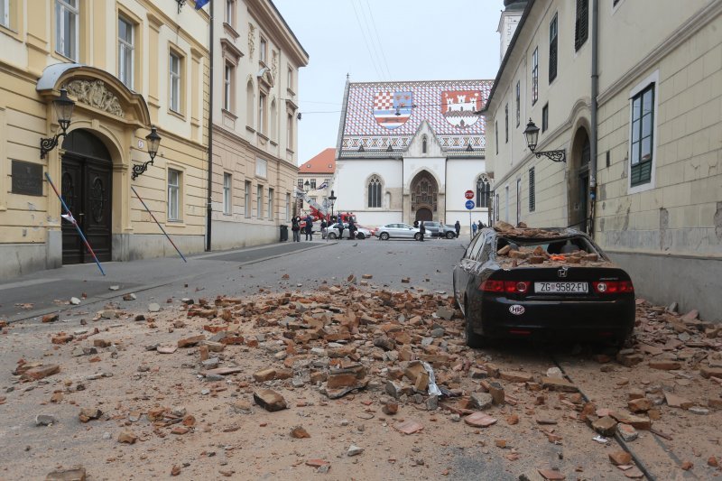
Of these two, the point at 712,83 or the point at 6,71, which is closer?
the point at 712,83

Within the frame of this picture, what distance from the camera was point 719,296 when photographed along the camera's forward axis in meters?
7.06

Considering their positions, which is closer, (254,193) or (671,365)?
(671,365)

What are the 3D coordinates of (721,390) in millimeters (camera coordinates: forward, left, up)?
(4750, -3099, -1288)

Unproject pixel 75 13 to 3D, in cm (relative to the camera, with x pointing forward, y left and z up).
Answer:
(1393, 720, 573)

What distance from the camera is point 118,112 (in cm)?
1533

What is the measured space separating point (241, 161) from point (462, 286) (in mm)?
19695

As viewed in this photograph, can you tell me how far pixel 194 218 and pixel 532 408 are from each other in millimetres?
18058

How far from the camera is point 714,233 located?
7.30 m

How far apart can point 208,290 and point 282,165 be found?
21.1 metres

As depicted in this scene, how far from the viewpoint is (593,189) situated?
12.1 meters

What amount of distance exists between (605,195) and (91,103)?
12531 millimetres

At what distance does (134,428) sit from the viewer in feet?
12.6

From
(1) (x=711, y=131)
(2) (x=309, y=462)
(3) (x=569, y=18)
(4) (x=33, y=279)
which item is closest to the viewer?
(2) (x=309, y=462)

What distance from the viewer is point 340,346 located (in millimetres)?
5969

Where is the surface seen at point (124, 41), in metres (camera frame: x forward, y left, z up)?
(16.39, 7.00, 5.92)

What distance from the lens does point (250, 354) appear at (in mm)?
5766

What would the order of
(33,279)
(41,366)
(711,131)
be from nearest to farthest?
(41,366)
(711,131)
(33,279)

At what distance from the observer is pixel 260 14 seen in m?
27.0

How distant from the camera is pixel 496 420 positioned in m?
4.04

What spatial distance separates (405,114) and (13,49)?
195 ft

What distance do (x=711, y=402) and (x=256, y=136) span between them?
25071mm
